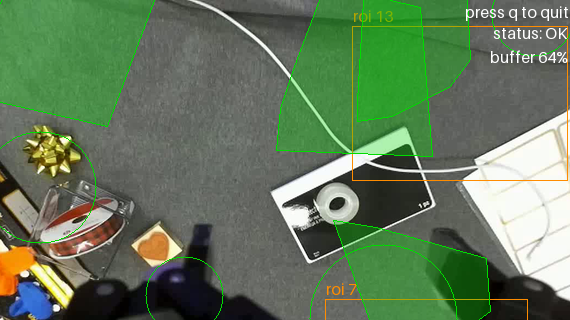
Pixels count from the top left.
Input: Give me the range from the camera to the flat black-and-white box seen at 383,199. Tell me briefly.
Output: Approximately 54.8 centimeters.
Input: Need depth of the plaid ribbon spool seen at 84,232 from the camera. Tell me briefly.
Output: Somewhere near 46.8 centimeters.
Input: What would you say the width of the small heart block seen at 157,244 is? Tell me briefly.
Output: Best guess: 5.3 centimeters.
